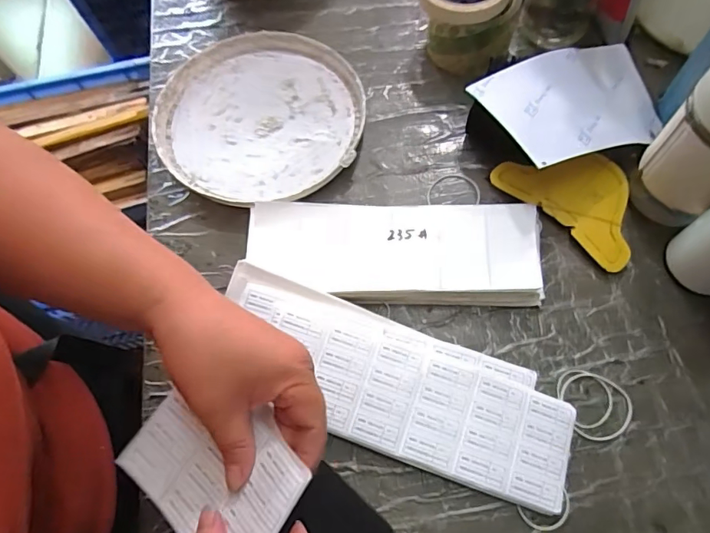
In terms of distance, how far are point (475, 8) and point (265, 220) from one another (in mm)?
288

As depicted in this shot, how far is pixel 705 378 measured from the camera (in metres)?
0.374

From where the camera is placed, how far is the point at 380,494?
0.363 meters

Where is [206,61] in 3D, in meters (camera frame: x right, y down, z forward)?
(-0.163, -0.227, 0.536)

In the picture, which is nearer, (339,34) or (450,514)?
(450,514)

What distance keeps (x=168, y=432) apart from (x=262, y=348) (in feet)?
0.354

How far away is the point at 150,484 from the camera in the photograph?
31.0cm

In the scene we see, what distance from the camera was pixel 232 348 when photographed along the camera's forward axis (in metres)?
0.268

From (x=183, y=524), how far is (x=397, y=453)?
0.514 feet

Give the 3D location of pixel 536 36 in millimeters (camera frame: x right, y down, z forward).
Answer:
(209, -263, 538)

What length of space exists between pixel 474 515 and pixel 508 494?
0.033m

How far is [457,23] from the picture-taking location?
0.466 metres

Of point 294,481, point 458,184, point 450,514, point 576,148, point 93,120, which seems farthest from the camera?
point 93,120

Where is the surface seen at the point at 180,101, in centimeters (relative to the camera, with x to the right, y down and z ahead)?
(-18.5, -17.5, 51.6)

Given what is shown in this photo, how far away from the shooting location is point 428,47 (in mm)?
525

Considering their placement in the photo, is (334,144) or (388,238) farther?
(334,144)

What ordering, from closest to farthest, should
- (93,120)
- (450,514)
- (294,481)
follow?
(294,481)
(450,514)
(93,120)

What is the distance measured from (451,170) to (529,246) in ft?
0.383

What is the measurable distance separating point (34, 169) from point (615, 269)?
1.468ft

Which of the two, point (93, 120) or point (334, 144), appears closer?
point (334, 144)

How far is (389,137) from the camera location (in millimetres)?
498

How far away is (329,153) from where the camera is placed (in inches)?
19.12

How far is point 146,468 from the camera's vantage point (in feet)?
1.032
